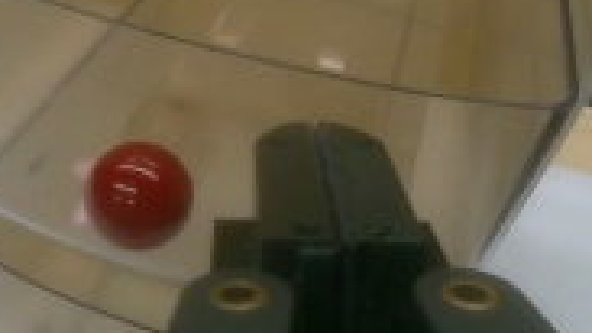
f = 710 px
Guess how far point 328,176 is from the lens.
3.8 inches.
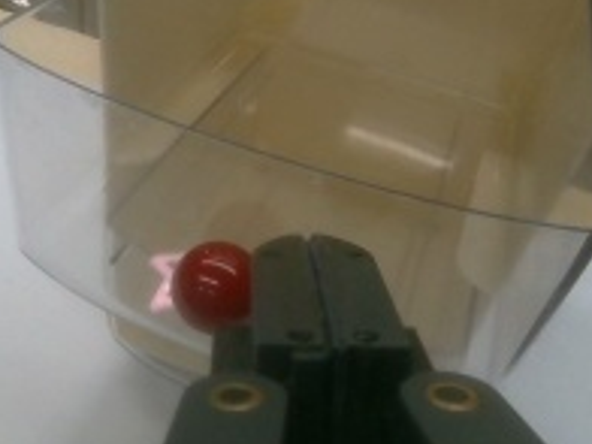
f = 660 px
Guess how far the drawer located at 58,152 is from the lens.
5.1 inches.
